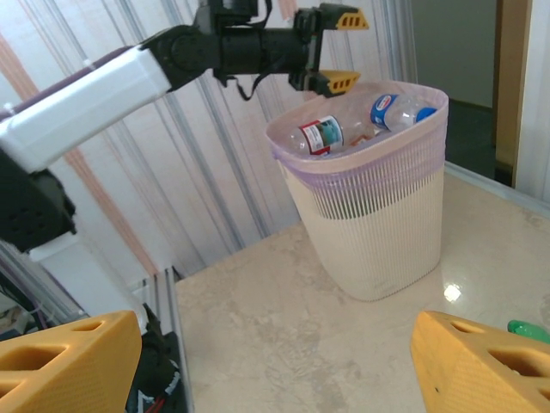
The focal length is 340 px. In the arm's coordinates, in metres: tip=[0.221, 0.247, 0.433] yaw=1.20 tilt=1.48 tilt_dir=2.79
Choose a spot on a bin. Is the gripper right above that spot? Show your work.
Bin: pixel (378, 232)
Spot straight below the gripper: below the image
Offset right in the image ~ 0.082 m
Offset up in the image ~ 0.338 m
Image right, in the arm's axes = (cos(yaw), sin(yaw)) = (cos(1.20), sin(1.20)) = (0.362, 0.932)
Image up, in the arm's axes = (-sin(yaw), cos(yaw)) = (-0.932, 0.362)
Move = offset right * image right + offset up * image up = 0.082 * (0.362, 0.932) + 0.338 * (-0.932, 0.362) = (-0.285, 0.199) m
Goal = tip + move = (0.221, 0.247) + (-0.285, 0.199) = (-0.064, 0.446) m
Length of the move = sqrt((-0.285)**2 + 0.199**2) = 0.348 m
Lined up (within 0.02 m)? 0.348 >= 0.02, so no
